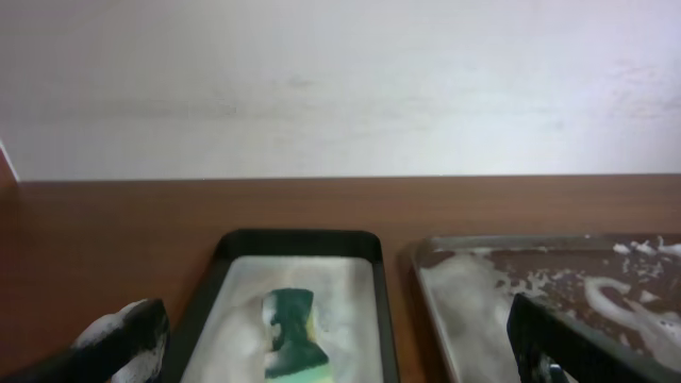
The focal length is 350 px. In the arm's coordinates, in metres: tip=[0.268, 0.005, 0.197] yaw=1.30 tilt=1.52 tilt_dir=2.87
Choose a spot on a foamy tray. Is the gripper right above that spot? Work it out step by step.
Foamy tray: at (607, 277)
Spot straight below the gripper: below the image
Gap right in the image ≈ 0.318 m
Gap up in the image ≈ 0.240 m
Image right, in the arm's axes = (cos(yaw), sin(yaw)) = (cos(1.30), sin(1.30)) = (0.267, 0.964)
Image up, in the arm's axes = (-sin(yaw), cos(yaw)) = (-0.964, 0.267)
Move = gap right × image right + gap up × image up = 0.318 × (0.267, 0.964) + 0.240 × (-0.964, 0.267) = (-0.146, 0.371) m
Goal = tip + move = (0.268, 0.005) + (-0.146, 0.371) = (0.122, 0.376) m
Distance to move = √((-0.146)² + 0.371²) = 0.399 m
Lined up (within 0.02 m)? 0.399 ≥ 0.02, so no
